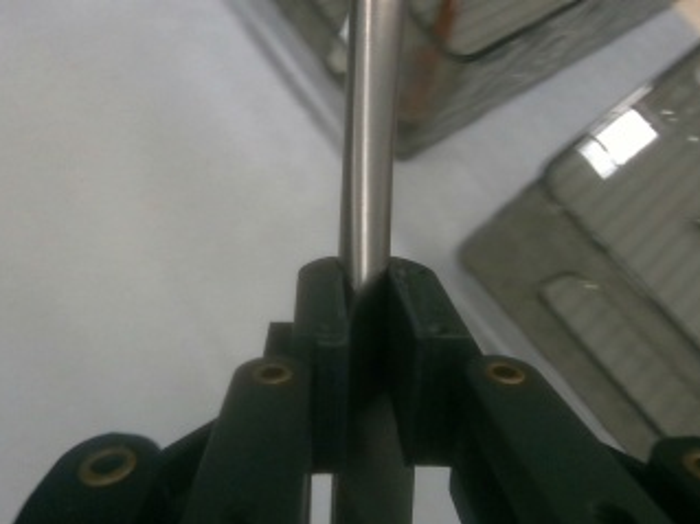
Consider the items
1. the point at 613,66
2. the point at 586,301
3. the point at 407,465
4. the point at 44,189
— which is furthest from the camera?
the point at 613,66

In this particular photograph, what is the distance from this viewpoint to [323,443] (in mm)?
73

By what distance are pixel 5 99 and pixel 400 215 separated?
19.5cm

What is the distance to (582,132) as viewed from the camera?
0.908 ft

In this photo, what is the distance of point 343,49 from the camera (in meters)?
0.228

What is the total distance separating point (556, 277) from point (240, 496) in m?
0.167

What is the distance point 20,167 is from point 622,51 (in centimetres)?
34.1

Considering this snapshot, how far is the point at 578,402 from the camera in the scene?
0.735 ft

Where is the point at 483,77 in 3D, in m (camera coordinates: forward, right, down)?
(0.205, 0.056, -0.078)

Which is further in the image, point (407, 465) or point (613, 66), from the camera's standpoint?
point (613, 66)

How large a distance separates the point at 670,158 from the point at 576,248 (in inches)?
6.44

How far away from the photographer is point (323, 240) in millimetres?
226

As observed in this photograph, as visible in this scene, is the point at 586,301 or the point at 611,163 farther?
the point at 611,163

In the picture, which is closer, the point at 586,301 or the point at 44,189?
the point at 586,301

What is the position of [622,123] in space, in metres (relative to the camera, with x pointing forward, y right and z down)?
(0.284, 0.156, -0.080)

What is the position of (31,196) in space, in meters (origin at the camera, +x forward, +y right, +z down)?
(0.202, -0.142, -0.029)

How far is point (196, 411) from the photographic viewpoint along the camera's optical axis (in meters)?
0.191

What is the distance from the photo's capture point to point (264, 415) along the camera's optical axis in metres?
0.059

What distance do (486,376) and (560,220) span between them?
0.380 ft

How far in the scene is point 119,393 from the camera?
187 millimetres

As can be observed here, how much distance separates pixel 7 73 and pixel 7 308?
0.380 ft

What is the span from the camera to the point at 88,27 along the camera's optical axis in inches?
9.17

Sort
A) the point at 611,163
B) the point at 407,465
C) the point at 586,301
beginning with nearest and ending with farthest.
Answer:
the point at 407,465 < the point at 586,301 < the point at 611,163
